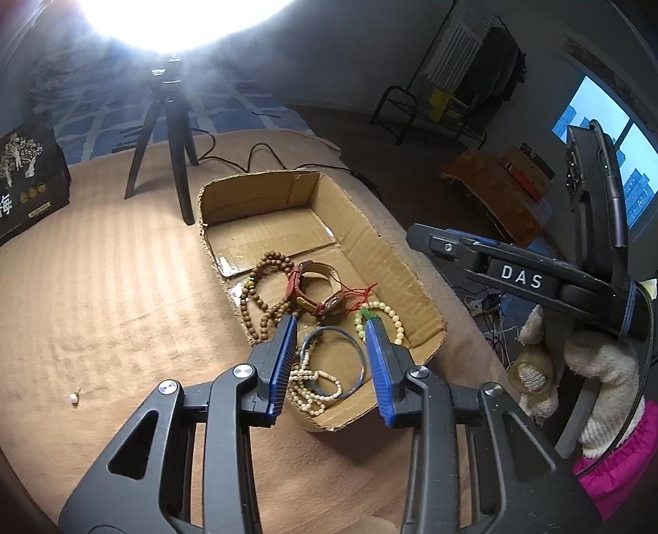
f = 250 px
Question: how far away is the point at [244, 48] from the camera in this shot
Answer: 40.5 in

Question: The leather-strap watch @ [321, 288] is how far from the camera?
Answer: 11.2 in

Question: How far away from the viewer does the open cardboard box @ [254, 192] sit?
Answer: 11.6 in

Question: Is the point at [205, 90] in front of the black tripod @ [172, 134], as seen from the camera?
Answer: No

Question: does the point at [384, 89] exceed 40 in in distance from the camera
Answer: Yes

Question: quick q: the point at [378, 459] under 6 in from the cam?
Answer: No

